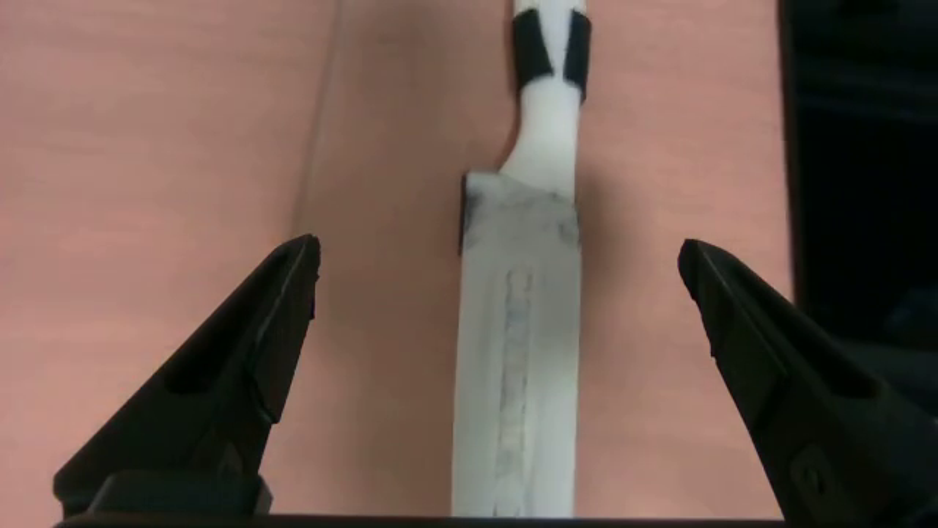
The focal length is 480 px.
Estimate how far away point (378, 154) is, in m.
0.19
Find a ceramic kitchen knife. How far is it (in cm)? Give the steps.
Position in the image: (513, 352)
Endpoints: (460, 256), (581, 260)
Apparent span = sqrt((581 - 460)^2 + (260 - 256)^2) = 121 px
Actual span ≈ 4.3 cm
Distance = focal length * actual span / apparent span = 480 * 4.3 / 121 = 17.1 cm
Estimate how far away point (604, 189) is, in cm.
19.1
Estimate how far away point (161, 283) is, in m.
0.17
